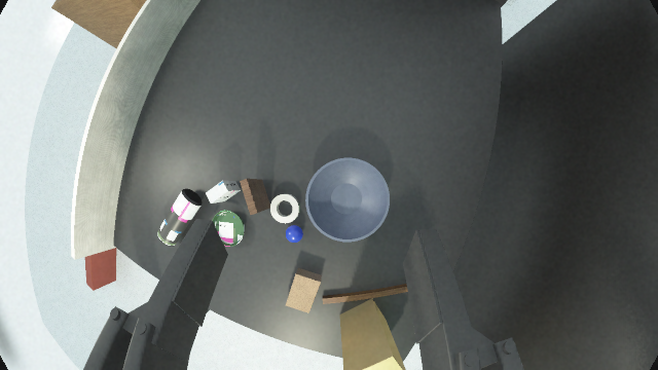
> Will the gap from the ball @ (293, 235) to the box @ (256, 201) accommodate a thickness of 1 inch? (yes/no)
Yes.
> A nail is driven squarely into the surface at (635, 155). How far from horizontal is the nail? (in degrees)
0 degrees.
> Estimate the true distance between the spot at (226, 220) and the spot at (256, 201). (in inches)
5 inches.
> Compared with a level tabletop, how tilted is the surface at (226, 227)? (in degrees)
0 degrees.
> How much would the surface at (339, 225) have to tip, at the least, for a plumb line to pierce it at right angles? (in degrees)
42 degrees.
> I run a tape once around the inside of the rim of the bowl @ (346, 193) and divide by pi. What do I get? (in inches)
6 inches.
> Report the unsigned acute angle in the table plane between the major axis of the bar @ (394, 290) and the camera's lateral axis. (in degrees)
7 degrees.
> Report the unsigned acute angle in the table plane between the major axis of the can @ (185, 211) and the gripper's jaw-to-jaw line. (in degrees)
51 degrees.
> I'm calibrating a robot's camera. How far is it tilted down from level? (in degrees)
90 degrees.
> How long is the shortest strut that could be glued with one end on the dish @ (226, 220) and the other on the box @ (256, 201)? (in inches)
2 inches.
